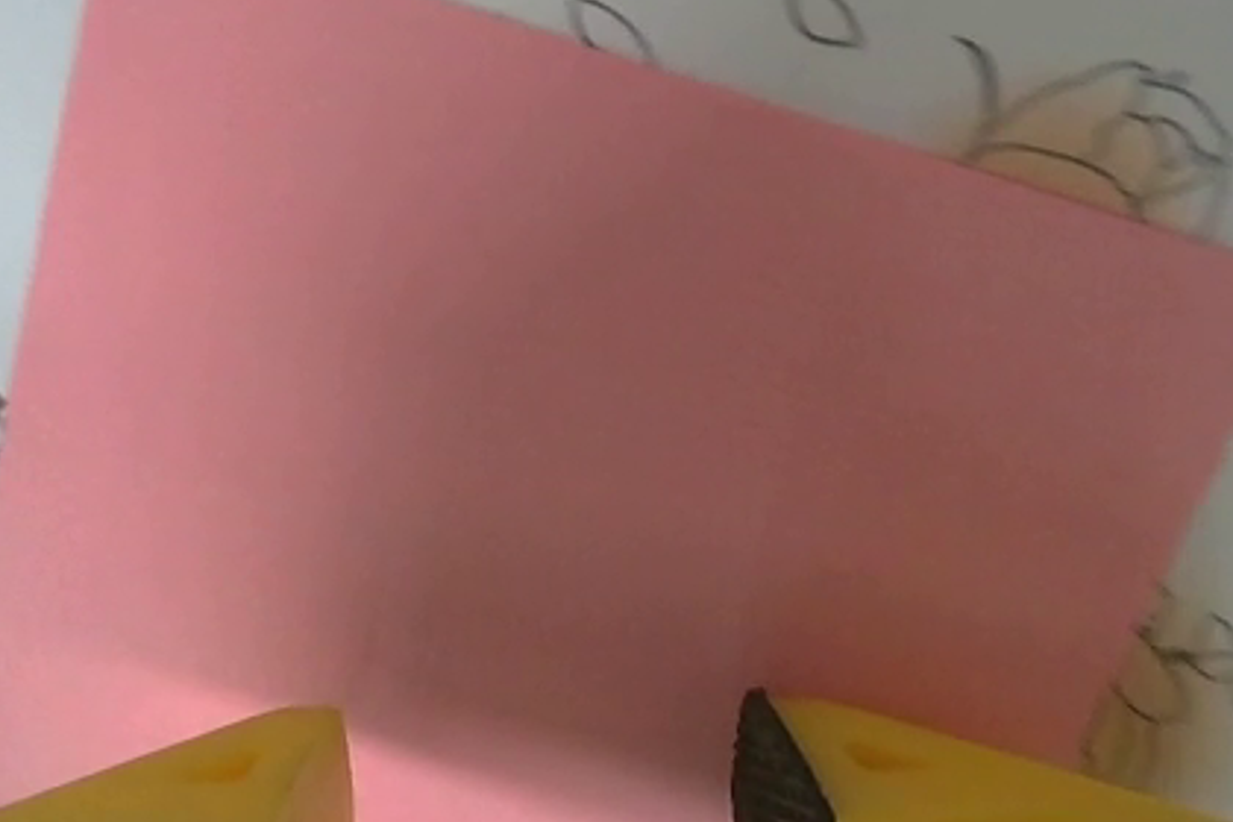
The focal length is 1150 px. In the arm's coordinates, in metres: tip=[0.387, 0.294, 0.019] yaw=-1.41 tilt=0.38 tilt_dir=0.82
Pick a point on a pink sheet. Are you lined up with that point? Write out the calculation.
Pink sheet: pixel (588, 350)
Going straight down, the gripper lands at: (564, 724)
Error right in the picture ≈ 0.002 m
Error up in the picture ≈ 0.033 m
Picture right, in the arm's axes = (cos(yaw), sin(yaw)) = (cos(-1.41), sin(-1.41)) = (0.160, -0.987)
Picture up, in the arm's axes = (-sin(yaw), cos(yaw)) = (0.987, 0.160)
Move = error right × picture right + error up × picture up = 0.002 × (0.160, -0.987) + 0.033 × (0.987, 0.160) = (0.033, 0.003) m
Target = tip + move = (0.387, 0.294) + (0.033, 0.003) = (0.420, 0.297) m
Distance to move = √(0.033² + 0.003²) = 0.033 m
Lined up (within 0.02 m)? 0.033 ≥ 0.02, so no
